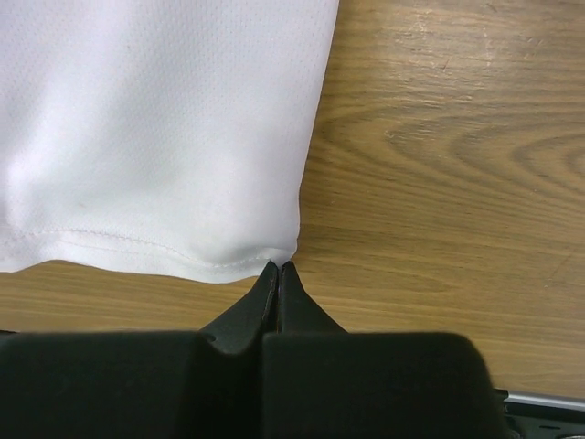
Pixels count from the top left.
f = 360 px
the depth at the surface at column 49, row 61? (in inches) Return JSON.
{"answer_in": 3.9}
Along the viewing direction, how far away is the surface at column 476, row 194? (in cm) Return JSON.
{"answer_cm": 12.4}
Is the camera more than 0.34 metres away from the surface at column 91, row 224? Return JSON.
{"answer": false}
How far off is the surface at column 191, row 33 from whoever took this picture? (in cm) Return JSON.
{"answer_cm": 9.0}
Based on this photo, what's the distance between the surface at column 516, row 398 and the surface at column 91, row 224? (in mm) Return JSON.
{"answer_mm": 299}
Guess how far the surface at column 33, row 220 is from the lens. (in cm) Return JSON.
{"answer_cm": 14.4}
